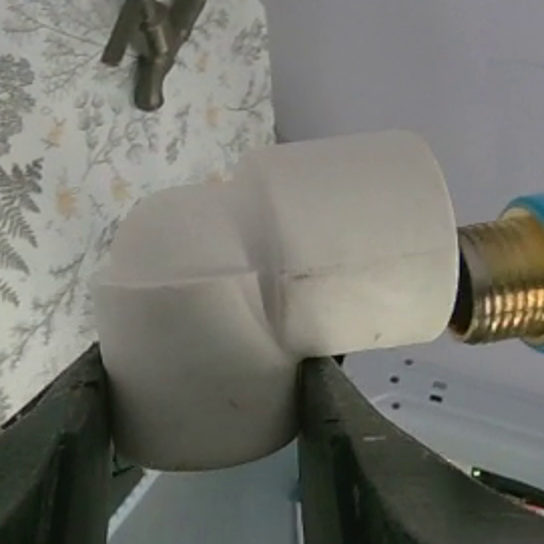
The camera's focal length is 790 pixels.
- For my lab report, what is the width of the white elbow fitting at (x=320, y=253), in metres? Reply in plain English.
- Probably around 0.058 m.
